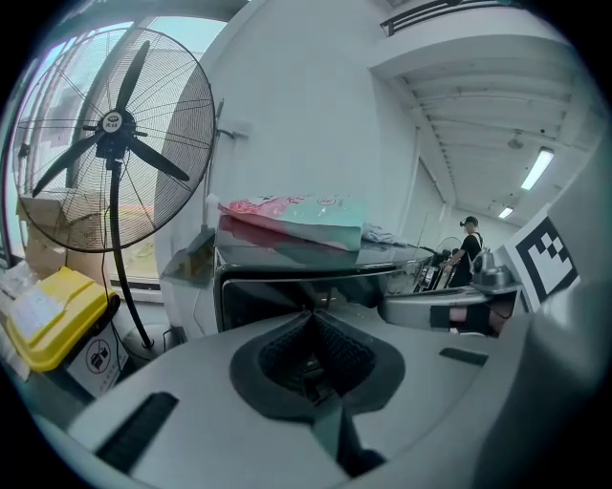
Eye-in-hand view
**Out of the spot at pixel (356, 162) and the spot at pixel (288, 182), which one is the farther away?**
The spot at pixel (356, 162)

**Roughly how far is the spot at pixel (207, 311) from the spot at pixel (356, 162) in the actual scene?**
About 134.8 centimetres

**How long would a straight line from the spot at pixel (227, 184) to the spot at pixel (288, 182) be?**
About 33.6 centimetres

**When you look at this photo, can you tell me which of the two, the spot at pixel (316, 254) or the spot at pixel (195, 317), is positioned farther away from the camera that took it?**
The spot at pixel (195, 317)

